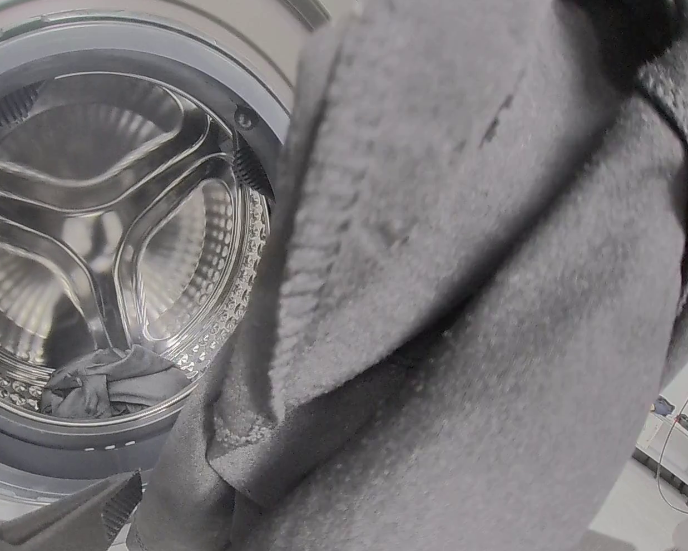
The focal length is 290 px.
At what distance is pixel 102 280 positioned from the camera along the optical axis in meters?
0.320

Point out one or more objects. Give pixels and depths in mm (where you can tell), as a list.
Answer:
- cloth (460, 290)
- drum (72, 236): 279 mm

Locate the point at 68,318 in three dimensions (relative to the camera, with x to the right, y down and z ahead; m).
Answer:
(-0.400, 0.047, 0.298)

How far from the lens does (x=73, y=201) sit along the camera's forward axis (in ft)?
0.886

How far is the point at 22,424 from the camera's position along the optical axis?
117 millimetres

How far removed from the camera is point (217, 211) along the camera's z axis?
0.476 metres

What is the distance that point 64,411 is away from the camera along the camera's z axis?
201 mm

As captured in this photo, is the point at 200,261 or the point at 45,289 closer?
the point at 45,289

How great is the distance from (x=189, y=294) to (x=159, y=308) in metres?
0.061

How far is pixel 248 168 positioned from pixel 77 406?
314 mm

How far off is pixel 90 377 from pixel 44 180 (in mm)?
263

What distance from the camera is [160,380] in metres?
0.298

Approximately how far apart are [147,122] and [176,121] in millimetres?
45

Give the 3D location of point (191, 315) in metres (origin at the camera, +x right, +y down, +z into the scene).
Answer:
(-0.269, 0.067, 0.462)

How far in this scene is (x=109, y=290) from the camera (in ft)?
1.092

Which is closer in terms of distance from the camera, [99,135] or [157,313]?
[99,135]

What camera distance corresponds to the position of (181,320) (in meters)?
0.451

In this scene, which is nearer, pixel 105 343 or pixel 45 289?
pixel 45 289
